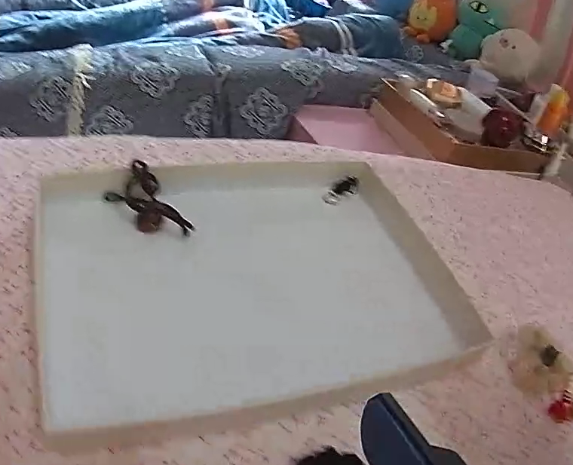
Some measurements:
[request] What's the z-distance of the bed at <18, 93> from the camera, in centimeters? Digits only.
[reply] 64.5
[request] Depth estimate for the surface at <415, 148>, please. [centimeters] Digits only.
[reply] 80.8
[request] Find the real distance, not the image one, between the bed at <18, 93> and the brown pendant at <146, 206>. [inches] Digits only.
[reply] 17.9
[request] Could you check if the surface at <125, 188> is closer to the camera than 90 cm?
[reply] Yes.
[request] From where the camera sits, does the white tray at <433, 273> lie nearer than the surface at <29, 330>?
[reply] No.
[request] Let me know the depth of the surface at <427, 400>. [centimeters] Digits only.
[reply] 32.9
